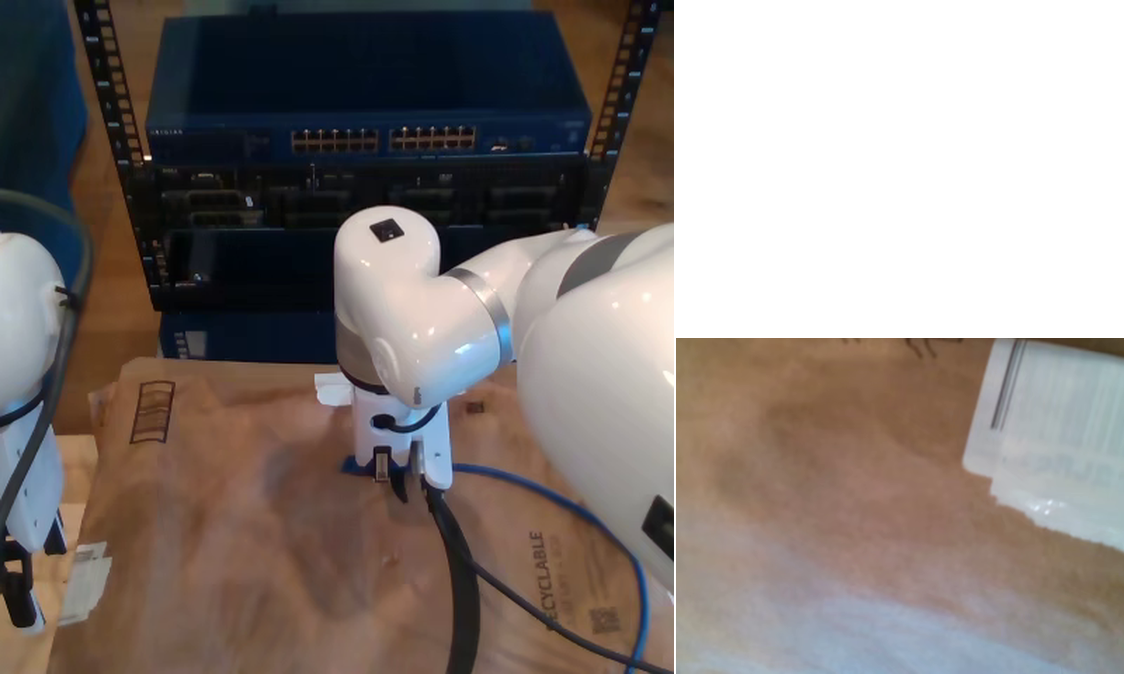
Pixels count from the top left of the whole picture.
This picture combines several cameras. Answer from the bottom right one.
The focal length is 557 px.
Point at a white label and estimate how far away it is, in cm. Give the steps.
Pixel: (1076, 454)
Edges: (1050, 528), (1098, 354)
Size in the image = √((1098 - 1050)² + (528 - 354)²) = 180 px
Real size ≈ 4.6 cm
Depth = focal length × real size / size in the image = 557 × 4.6 / 180 = 14.2 cm
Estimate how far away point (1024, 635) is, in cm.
15.9
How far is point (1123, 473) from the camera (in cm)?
13.9
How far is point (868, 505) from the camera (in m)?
0.162
